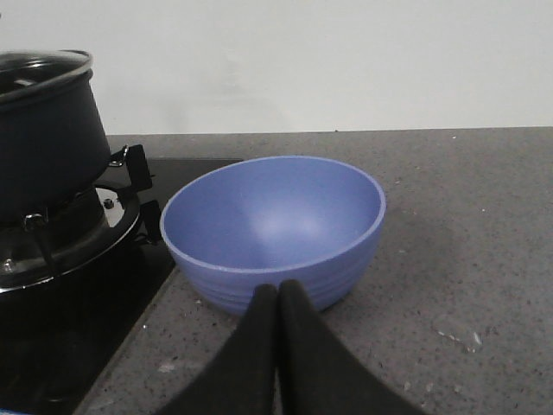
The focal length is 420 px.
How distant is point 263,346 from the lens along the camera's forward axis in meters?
0.081

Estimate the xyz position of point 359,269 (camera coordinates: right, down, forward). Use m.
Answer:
(0.047, 0.042, 0.252)

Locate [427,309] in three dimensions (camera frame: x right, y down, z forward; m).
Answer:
(0.098, 0.074, 0.282)

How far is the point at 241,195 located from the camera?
1.174 ft

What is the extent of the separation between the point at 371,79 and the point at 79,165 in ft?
1.218

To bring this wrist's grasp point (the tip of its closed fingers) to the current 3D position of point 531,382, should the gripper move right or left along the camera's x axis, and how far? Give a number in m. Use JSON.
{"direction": "right", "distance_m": 0.135}

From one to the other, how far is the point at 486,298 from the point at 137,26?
1.696ft

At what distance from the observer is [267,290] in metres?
0.107

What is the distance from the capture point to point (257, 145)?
0.564m

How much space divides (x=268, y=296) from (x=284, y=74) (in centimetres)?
49.9

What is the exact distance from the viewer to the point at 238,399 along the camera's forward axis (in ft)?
0.210

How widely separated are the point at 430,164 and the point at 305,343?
423mm

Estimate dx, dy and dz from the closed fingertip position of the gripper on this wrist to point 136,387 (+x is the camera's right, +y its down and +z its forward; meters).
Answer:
(-0.086, 0.080, 0.136)

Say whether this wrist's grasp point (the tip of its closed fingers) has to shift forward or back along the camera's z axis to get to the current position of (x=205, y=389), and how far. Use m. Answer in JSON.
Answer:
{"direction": "back", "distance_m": 0.050}

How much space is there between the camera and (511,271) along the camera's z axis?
1.006ft

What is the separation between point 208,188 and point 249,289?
0.128 metres

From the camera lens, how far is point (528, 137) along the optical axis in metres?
0.497

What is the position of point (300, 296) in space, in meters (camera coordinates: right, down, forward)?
(0.005, 0.024, 0.102)

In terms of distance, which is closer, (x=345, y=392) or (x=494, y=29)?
(x=345, y=392)

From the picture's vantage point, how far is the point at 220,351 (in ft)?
0.266

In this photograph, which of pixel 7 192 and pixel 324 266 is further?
pixel 7 192

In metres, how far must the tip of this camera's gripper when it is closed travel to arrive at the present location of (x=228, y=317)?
0.188

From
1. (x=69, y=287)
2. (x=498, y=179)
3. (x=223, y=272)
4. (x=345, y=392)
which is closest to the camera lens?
(x=345, y=392)

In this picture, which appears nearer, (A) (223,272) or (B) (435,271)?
(A) (223,272)

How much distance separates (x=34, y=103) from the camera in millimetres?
295

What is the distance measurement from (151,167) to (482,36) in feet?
1.397

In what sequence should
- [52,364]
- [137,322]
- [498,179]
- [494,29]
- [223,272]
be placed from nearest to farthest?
[223,272], [52,364], [137,322], [498,179], [494,29]
